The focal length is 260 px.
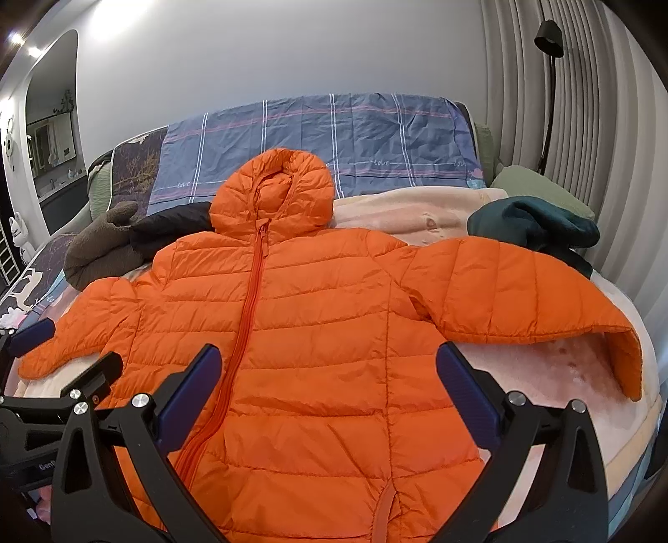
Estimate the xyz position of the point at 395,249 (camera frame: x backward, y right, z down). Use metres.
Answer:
(-0.359, 0.091, -0.029)

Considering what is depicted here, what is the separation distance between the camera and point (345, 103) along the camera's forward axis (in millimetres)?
987

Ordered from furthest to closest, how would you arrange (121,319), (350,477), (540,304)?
(121,319) > (540,304) > (350,477)

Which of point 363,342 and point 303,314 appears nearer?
point 363,342

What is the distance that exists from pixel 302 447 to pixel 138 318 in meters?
0.286

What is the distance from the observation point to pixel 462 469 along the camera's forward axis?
0.414ft

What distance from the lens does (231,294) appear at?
0.333 m

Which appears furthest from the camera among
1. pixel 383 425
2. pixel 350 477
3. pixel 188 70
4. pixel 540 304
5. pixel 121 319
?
pixel 188 70

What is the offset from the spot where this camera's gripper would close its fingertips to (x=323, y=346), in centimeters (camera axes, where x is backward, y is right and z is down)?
(-11.2, -0.8, 3.7)

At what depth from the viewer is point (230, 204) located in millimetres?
425

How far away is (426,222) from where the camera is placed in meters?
0.617

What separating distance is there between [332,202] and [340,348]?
280 mm

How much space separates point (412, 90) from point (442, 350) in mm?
1420

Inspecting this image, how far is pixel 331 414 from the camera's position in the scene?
17.8 centimetres

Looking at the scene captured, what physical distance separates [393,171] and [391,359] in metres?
0.924

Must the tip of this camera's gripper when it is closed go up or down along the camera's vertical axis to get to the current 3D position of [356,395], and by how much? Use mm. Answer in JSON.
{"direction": "down", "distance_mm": 65}

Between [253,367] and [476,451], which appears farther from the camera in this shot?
[253,367]

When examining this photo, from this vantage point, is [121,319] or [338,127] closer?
[121,319]

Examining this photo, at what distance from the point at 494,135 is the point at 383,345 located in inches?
60.46

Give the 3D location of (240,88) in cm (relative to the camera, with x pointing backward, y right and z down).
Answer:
(-100.1, -45.8, -91.2)

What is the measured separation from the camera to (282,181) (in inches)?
18.44

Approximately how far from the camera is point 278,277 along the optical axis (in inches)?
13.85

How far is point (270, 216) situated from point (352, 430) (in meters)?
0.364

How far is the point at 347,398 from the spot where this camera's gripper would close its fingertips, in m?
0.091

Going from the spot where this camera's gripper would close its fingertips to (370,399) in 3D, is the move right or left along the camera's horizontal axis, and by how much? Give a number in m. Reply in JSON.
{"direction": "right", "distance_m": 0.031}

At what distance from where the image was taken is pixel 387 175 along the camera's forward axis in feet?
3.199

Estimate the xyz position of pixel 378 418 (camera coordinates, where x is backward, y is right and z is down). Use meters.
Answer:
(-0.173, 0.036, 0.114)
